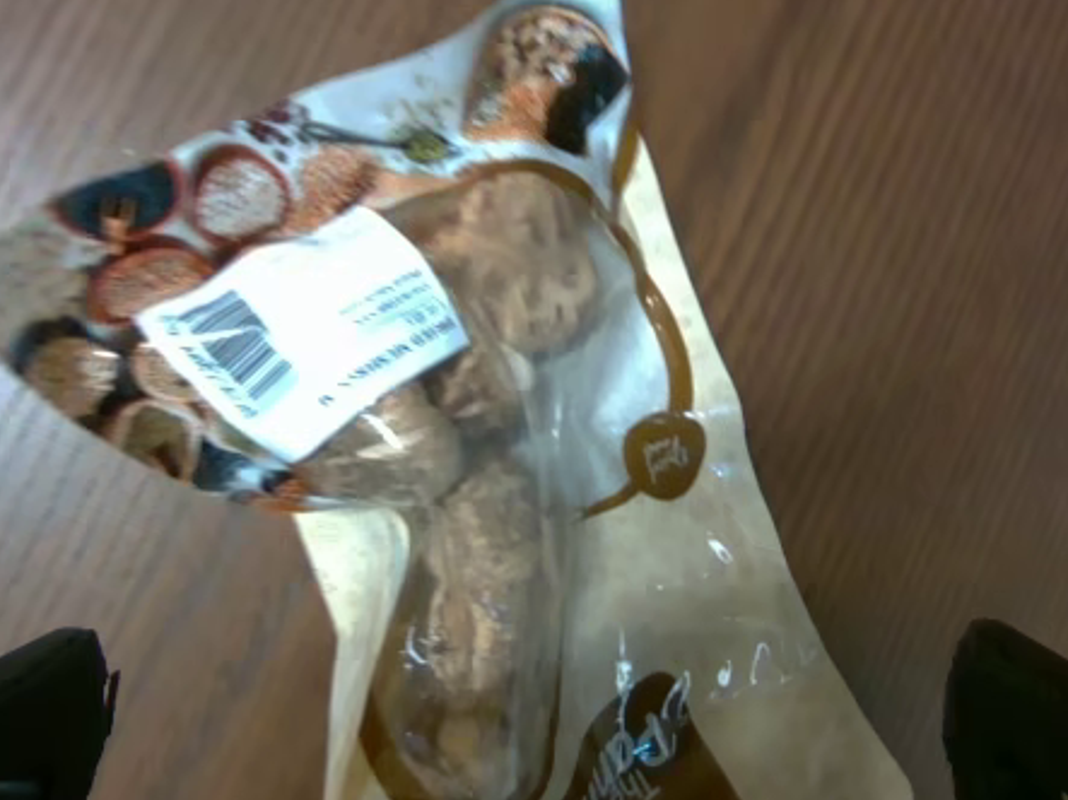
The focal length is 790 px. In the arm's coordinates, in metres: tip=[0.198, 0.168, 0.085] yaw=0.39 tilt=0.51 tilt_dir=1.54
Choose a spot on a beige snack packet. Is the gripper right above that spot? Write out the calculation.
Beige snack packet: pixel (358, 314)
Going straight down, the gripper lands at: (398, 567)
Error right in the image ~ -0.011 m
Error up in the image ~ 0.050 m
Image right, in the arm's axes = (cos(yaw), sin(yaw)) = (cos(0.39), sin(0.39)) = (0.925, 0.380)
Image up, in the arm's axes = (-sin(yaw), cos(yaw)) = (-0.380, 0.925)
Move = error right * image right + error up * image up = -0.011 * (0.925, 0.380) + 0.050 * (-0.380, 0.925) = (-0.029, 0.042) m
New position = tip + move = (0.198, 0.168) + (-0.029, 0.042) = (0.169, 0.210) m
Length of the move = sqrt((-0.029)**2 + 0.042**2) = 0.051 m
Lined up (within 0.02 m)? 0.051 >= 0.02, so no
